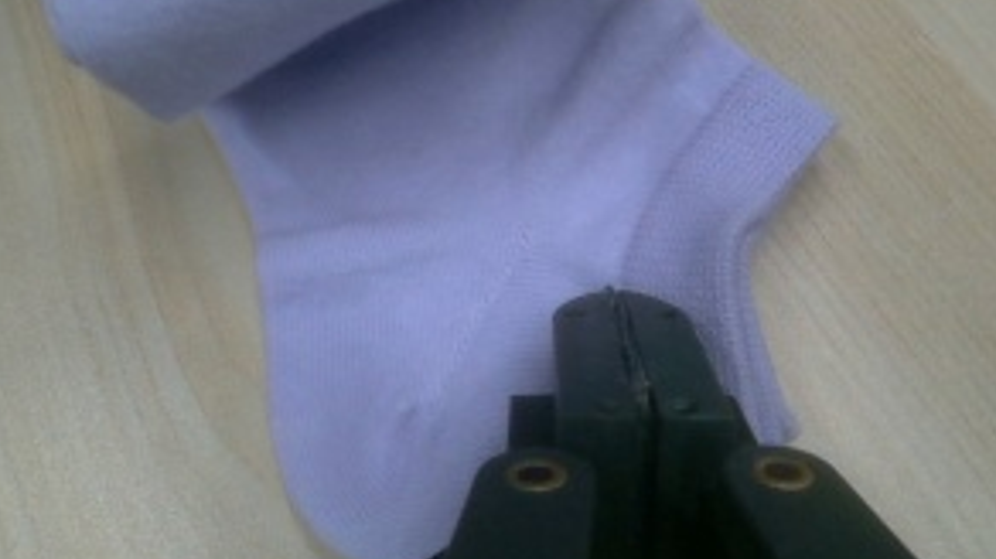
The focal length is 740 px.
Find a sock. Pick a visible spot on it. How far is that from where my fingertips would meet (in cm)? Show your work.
Where the fingertips would meet: pixel (603, 346), depth ≈ 11.2 cm
Sock: pixel (523, 144), depth ≈ 11.1 cm
Forward = object depth - fingertip depth = 11.1 - 11.2 = -0.1 cm
Right of the fingertips ≈ -1.2 cm
Down from the fingertips ≈ -3.0 cm
Distance = sqrt(forward^2 + right^2 + down^2) = sqrt((-0.1)^2 + (-1.2)^2 + (-3.0)^2) = 3.2 cm
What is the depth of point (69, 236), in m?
0.127
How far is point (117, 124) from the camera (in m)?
0.134
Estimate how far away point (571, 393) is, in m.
0.071
